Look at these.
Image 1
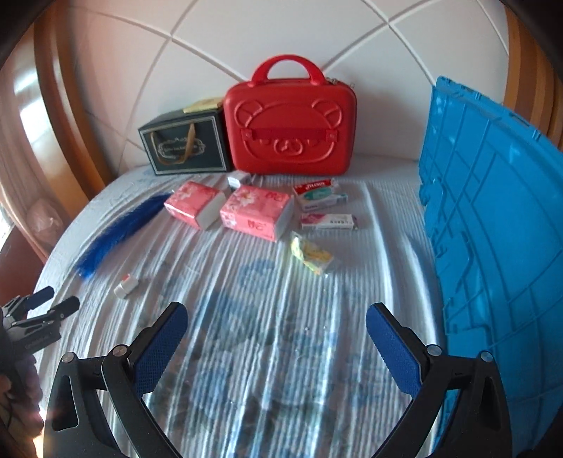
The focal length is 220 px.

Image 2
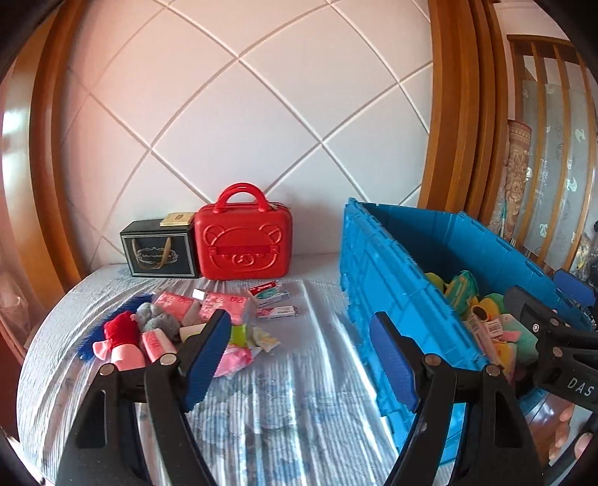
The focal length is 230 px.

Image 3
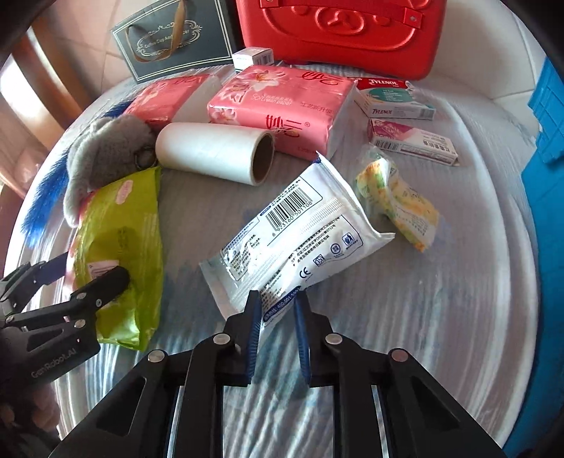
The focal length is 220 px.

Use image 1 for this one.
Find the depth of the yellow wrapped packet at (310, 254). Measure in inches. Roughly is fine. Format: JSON {"estimate_in": 14}
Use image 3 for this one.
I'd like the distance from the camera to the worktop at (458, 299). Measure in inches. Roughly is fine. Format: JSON {"estimate_in": 5}
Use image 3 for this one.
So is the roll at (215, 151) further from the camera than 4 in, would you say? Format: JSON {"estimate": true}
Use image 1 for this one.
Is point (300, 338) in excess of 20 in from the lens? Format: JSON {"estimate": false}
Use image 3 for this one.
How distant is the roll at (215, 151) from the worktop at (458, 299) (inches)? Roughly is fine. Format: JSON {"estimate_in": 9}
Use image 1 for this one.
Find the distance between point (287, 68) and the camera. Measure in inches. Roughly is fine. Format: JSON {"estimate_in": 16}
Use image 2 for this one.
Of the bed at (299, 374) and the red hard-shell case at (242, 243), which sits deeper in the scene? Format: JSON {"estimate": "red hard-shell case"}
